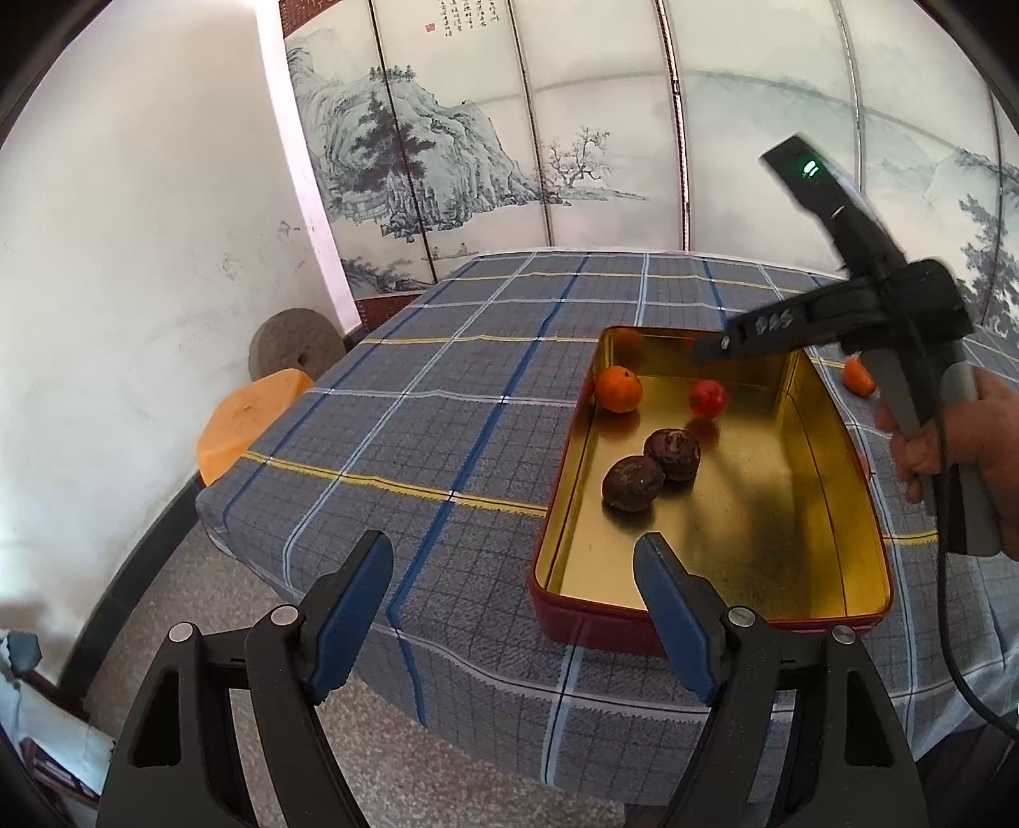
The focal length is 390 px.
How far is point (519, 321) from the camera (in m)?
0.446
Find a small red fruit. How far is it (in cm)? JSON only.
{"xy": [709, 398], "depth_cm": 25.5}
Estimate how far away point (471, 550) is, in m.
0.223
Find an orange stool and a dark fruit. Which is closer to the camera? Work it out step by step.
Orange stool: pixel (239, 421), depth ≈ 71.3 cm
Dark fruit: pixel (635, 481), depth ≈ 21.1 cm
Compare the depths: 21.1 < 71.3
Answer: dark fruit
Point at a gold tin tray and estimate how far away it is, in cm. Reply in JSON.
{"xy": [776, 521], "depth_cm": 19.4}
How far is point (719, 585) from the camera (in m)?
0.176
